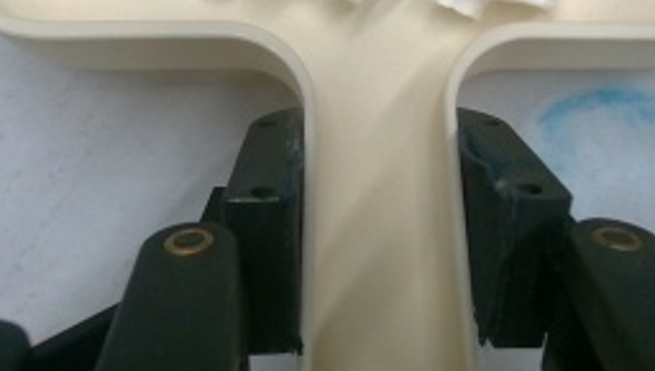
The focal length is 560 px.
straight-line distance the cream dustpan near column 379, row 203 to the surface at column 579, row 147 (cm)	5
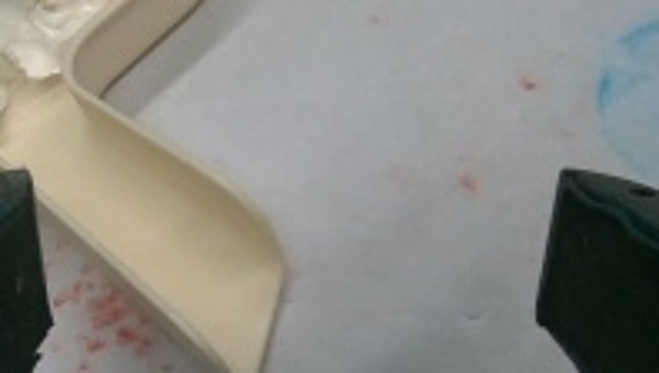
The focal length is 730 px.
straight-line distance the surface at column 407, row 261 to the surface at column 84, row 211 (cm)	7
